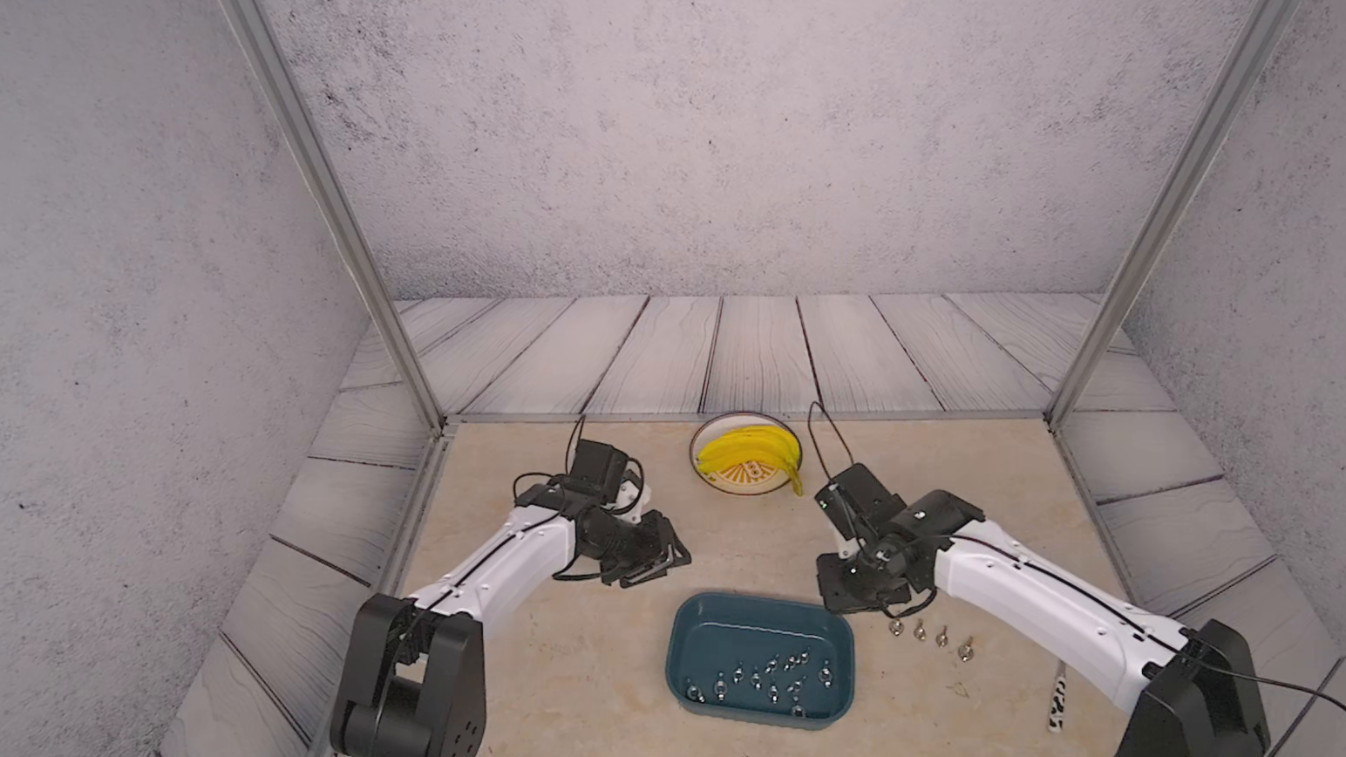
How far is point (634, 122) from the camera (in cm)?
88.2
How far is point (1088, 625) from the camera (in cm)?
48.4
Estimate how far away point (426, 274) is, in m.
1.05
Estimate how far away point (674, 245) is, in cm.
101.5
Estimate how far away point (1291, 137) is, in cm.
76.6
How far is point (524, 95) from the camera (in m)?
0.85
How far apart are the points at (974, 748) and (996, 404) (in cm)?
66.7
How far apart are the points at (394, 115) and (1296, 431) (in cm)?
117.9
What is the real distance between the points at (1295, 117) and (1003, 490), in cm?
60.2
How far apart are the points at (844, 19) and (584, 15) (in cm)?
31.1
